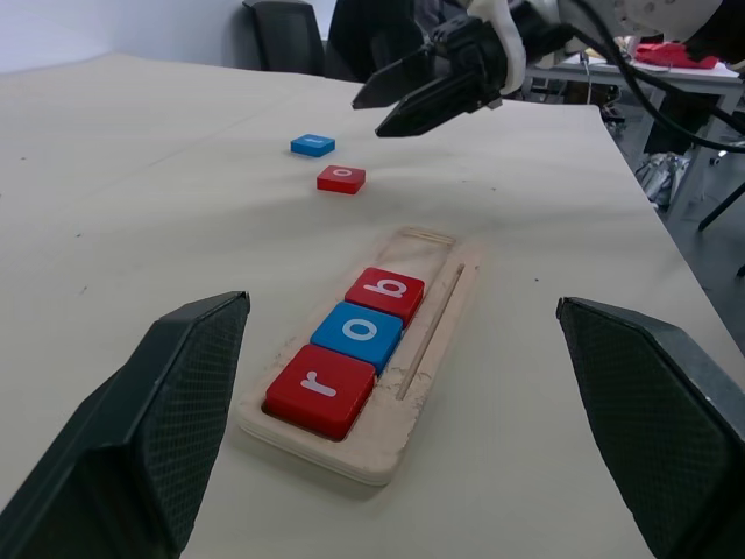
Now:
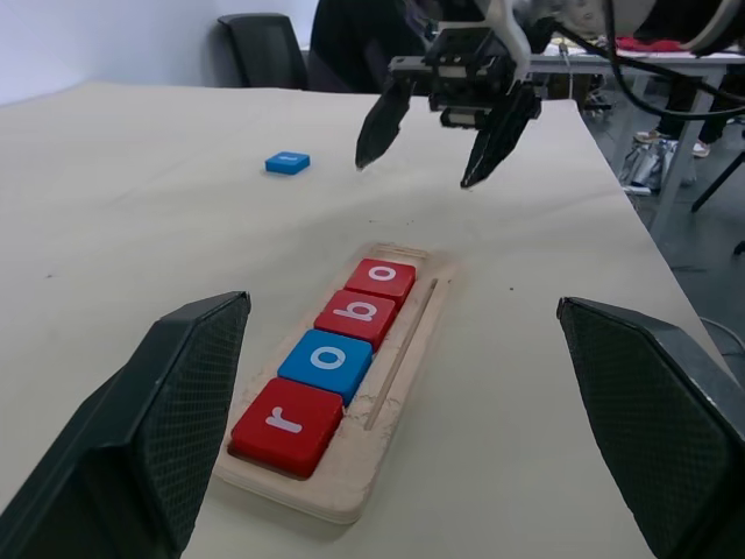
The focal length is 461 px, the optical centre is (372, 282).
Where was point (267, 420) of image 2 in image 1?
[302, 383]
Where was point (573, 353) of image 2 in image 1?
on the gripper
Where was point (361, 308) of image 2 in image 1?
[391, 285]
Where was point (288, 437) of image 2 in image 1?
[322, 400]
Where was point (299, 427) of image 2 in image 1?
[333, 392]
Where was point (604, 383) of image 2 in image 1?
on the gripper
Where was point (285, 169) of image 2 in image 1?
[311, 151]
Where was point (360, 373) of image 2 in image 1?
[391, 346]
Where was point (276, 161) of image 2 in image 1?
[302, 142]
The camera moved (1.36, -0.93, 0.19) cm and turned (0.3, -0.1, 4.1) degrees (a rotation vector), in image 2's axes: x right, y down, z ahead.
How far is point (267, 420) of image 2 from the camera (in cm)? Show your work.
Same point in image 1: (302, 383)
Lens distortion: small
Without the rotation = (302, 383) rotated by (-0.3, 0.1, -4.1) degrees = (310, 390)
Shift in x = 310 − 267 = 43 px
Pixels from centre = 310 − 372 = -62 px
Depth = (focal length × move right − pixels from centre × move ahead) / shift = (461 × 1.36 − (-62) × 0.19) / 43 = (626.96 − (-11.78)) / 43 = 638.74 / 43 = 14.9 cm
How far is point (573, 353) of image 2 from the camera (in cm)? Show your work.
Same point in image 1: it moves with the camera, so can't triangulate
Depth ≈ 9.7 cm
